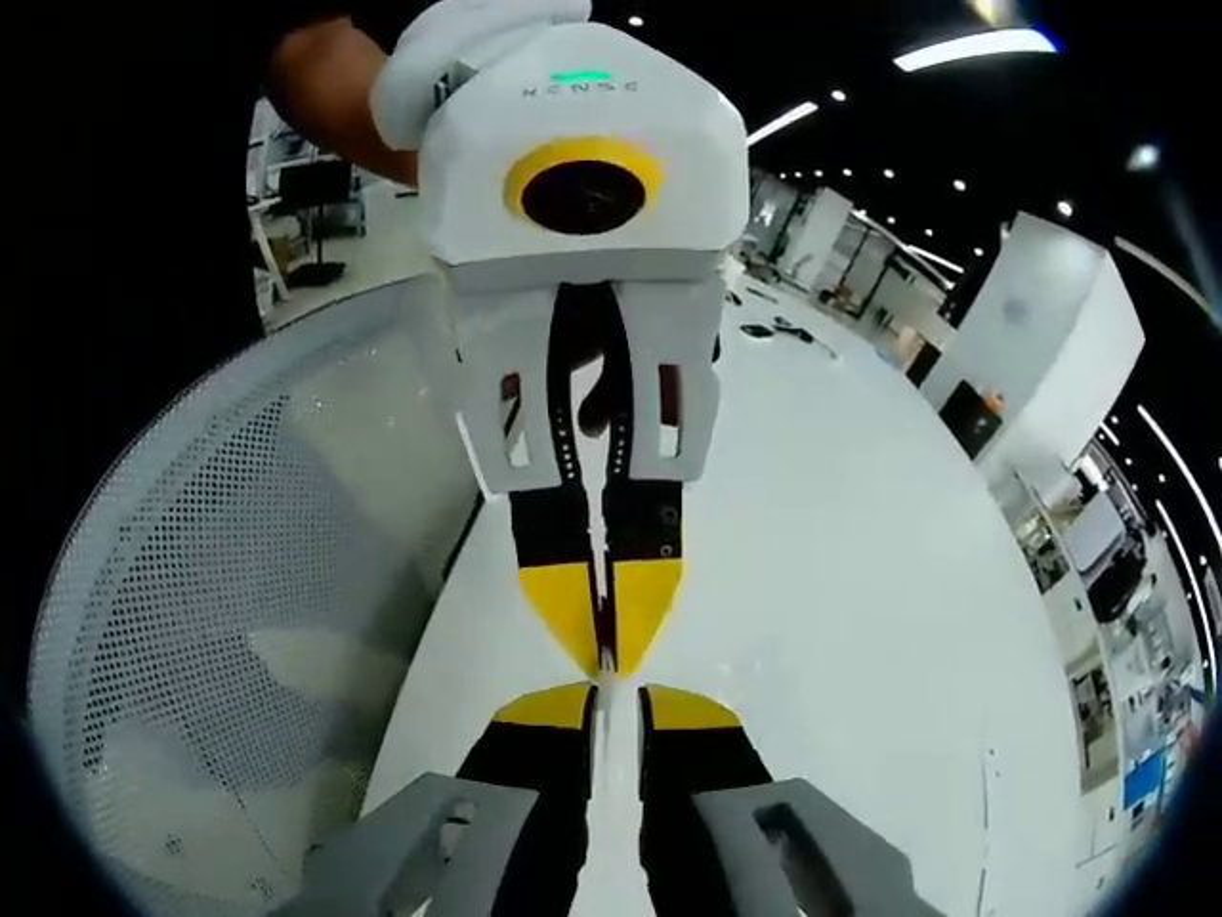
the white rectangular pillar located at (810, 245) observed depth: 180.1 in
